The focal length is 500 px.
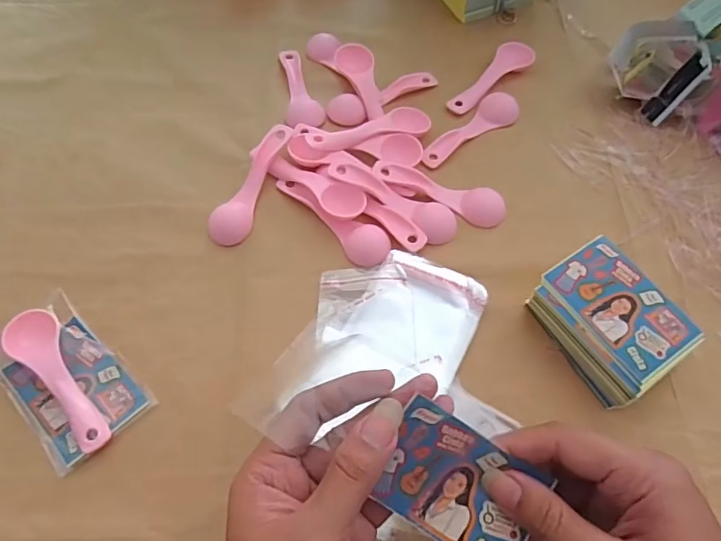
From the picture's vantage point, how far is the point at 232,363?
0.357m

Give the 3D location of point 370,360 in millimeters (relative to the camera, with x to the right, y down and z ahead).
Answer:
(7, 62, 349)

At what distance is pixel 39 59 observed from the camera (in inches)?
20.29

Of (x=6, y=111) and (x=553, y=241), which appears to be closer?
(x=553, y=241)

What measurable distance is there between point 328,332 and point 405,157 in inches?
6.47

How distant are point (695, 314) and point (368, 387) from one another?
0.884ft

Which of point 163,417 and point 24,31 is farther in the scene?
point 24,31

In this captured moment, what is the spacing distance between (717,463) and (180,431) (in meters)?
0.350

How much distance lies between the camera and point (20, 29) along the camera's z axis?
0.536m

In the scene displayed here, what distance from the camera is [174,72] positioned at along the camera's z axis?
0.497 meters

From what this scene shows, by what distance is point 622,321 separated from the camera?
1.081ft

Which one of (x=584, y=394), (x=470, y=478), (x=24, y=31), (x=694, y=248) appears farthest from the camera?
(x=24, y=31)

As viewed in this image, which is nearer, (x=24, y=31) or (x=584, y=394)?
(x=584, y=394)

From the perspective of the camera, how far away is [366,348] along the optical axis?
1.153 feet

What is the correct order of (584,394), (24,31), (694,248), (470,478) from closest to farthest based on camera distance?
1. (470,478)
2. (584,394)
3. (694,248)
4. (24,31)

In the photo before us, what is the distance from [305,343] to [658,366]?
23.1 cm

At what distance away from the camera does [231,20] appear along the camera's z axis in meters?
0.530

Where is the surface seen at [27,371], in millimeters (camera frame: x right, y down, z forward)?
(-227, 69, 347)

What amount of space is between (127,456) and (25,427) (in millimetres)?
74

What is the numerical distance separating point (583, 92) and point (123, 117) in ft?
1.420

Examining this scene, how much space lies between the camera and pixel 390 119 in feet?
1.450

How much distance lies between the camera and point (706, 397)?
1.116ft

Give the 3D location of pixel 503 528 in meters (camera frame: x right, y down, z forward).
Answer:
(0.073, 0.131, 0.254)
